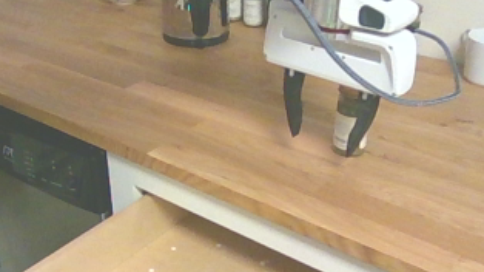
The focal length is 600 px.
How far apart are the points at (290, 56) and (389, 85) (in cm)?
13.8
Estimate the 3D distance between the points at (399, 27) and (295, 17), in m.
0.14
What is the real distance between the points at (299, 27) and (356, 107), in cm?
12.1
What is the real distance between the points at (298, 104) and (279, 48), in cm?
7.8
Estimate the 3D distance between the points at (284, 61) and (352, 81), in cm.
9.9
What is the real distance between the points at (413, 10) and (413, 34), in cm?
2.7
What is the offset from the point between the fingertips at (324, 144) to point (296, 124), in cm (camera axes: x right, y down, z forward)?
-3.6, -2.8, 0.9
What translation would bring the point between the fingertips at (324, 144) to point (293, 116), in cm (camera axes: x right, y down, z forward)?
-4.1, -3.8, 0.4
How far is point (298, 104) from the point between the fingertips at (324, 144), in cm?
6.4
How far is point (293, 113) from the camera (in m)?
0.81
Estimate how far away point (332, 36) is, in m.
0.70
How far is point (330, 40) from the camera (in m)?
0.72
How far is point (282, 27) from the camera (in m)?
0.76
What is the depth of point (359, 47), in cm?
69.3
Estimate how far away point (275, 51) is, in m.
0.78
